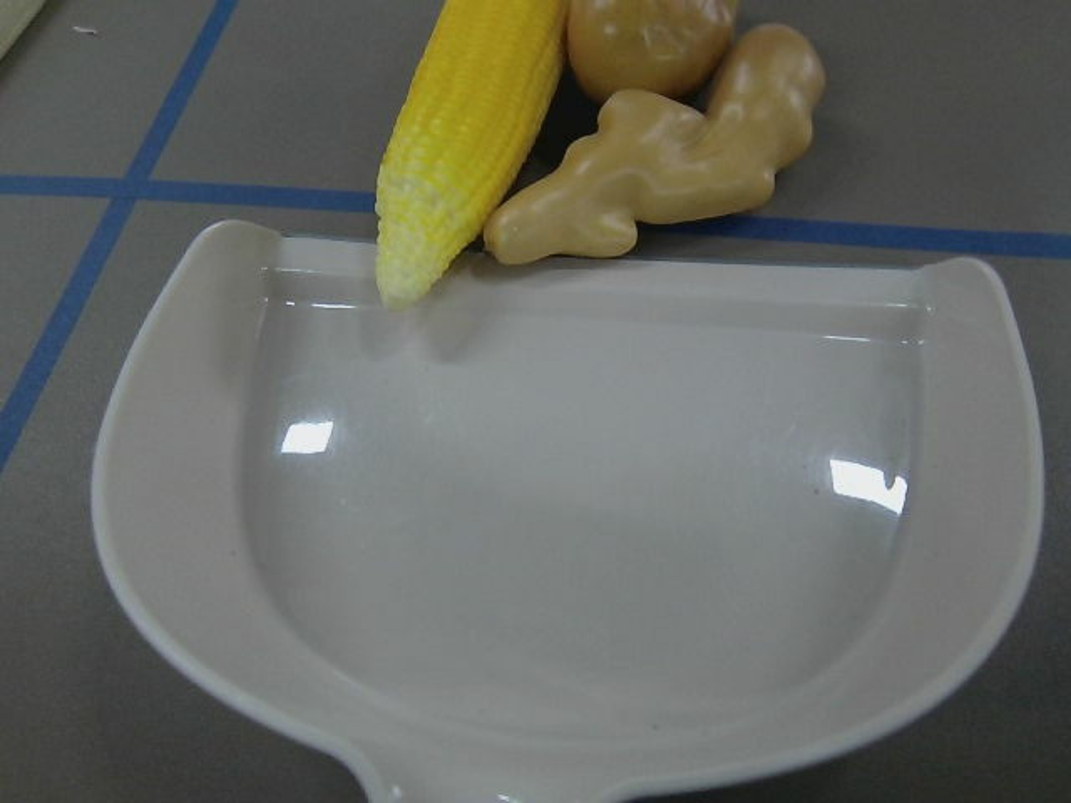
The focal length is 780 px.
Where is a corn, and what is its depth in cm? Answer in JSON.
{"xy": [489, 71], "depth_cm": 25.0}
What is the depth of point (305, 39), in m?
0.336
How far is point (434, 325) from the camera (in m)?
0.255
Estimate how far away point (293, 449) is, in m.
0.237
